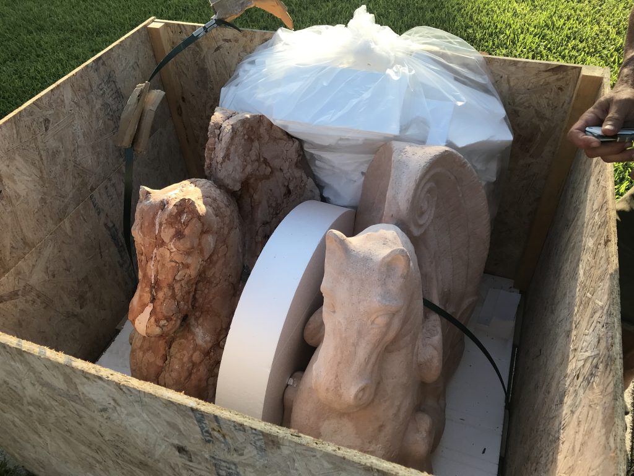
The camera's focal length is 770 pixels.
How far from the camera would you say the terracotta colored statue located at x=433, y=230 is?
around 120.0 centimeters
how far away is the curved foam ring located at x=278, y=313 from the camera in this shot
around 110.6 centimeters
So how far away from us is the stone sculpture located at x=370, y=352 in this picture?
around 103.4 centimeters
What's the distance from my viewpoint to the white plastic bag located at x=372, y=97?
around 130.4 centimeters
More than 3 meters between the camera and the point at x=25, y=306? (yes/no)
no
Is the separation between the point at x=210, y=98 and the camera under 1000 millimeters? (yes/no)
no
